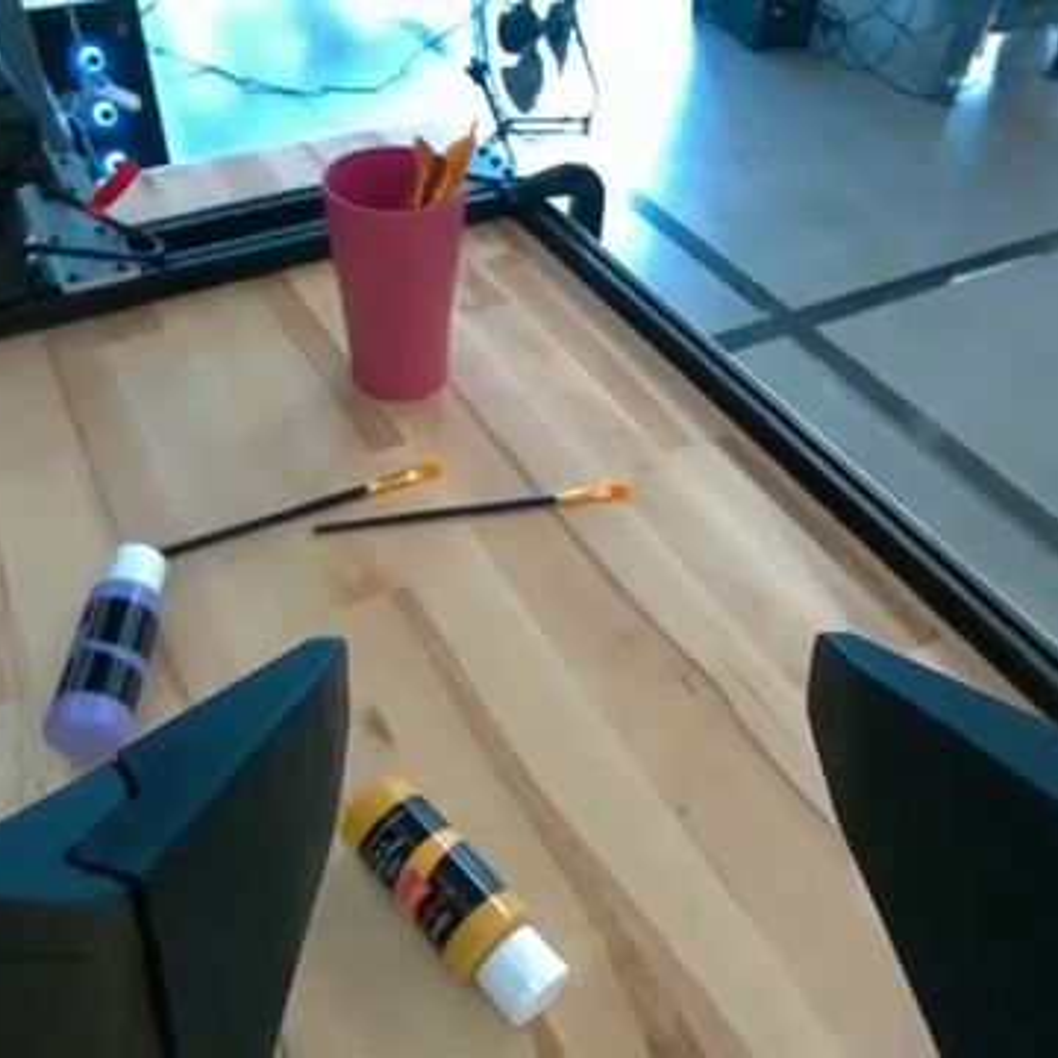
From the viewpoint of this photo, the pink cup is 49.5 centimetres away.
Measured along its longest side, the yellow ochre paint bottle is about 10.3 centimetres.
The maximum extent of the pink cup is roughly 13.9 centimetres.
